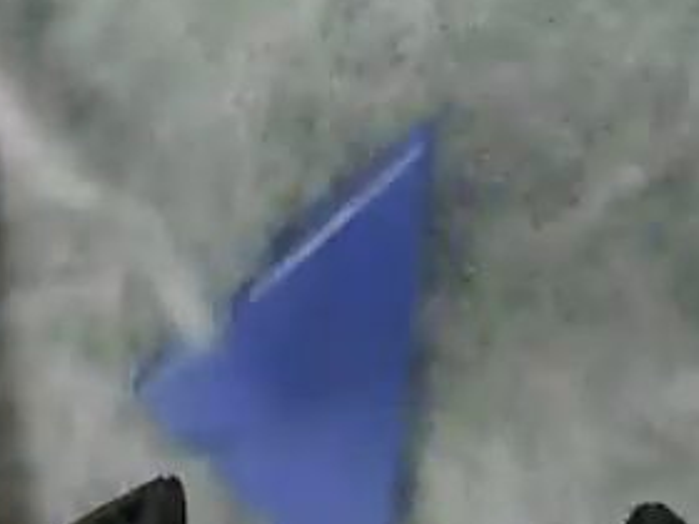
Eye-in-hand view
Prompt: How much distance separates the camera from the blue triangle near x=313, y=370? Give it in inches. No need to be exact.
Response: 6 in

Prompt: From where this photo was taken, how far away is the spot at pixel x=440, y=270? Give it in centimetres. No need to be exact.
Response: 15 cm

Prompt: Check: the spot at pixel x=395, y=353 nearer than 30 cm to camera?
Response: yes

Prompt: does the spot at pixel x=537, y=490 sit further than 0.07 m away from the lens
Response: yes

